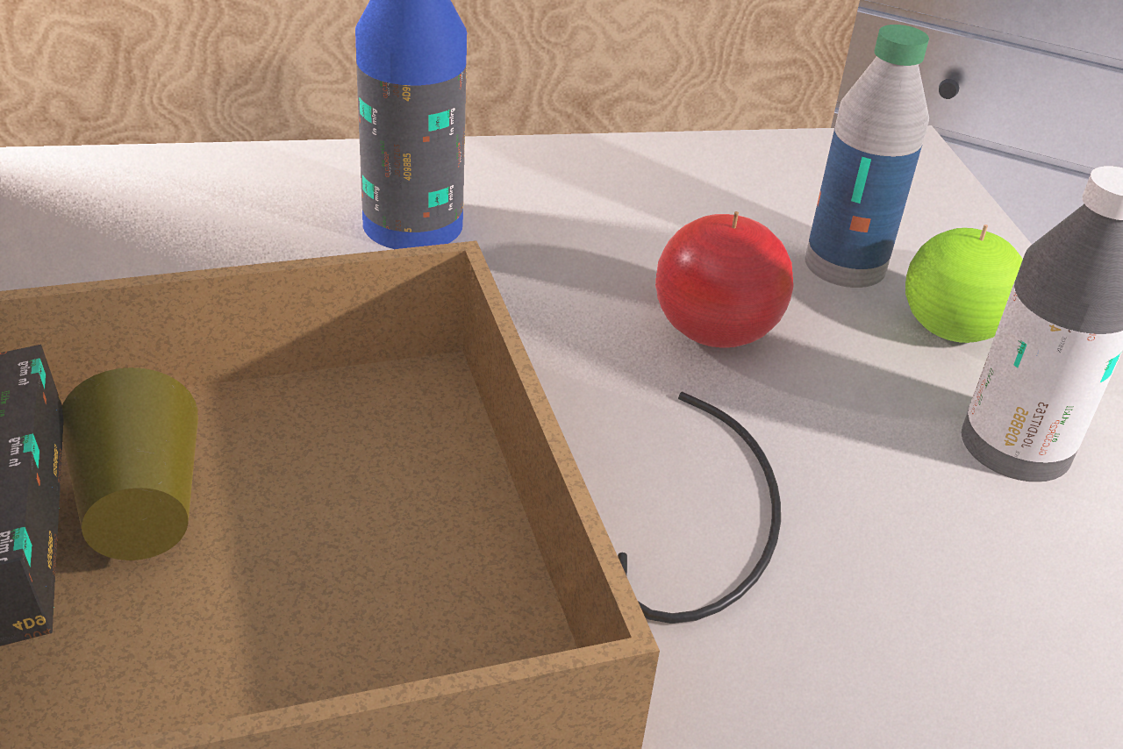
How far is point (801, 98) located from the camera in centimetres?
123.1

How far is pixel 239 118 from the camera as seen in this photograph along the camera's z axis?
1.14 metres

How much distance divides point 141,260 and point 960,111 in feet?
4.24

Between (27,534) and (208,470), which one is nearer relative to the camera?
(27,534)

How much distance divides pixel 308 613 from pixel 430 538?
0.241ft

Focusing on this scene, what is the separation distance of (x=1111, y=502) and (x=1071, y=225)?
16.4cm

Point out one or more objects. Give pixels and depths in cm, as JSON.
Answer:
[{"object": "cup", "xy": [131, 460], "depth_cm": 56.8}]

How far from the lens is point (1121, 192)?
597 millimetres

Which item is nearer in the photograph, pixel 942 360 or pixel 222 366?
pixel 222 366

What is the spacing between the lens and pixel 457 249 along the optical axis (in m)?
0.70

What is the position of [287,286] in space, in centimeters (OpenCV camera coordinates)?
(-15.0, -4.8, 67.8)

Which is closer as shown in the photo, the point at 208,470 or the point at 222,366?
the point at 208,470

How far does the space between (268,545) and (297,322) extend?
141 millimetres

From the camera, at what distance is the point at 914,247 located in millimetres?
874

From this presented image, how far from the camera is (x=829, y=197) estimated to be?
80.4cm

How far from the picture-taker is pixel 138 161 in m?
0.89

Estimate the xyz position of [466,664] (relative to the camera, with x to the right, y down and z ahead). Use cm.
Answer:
(-4.3, 13.2, 56.3)

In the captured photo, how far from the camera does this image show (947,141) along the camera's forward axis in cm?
177.4
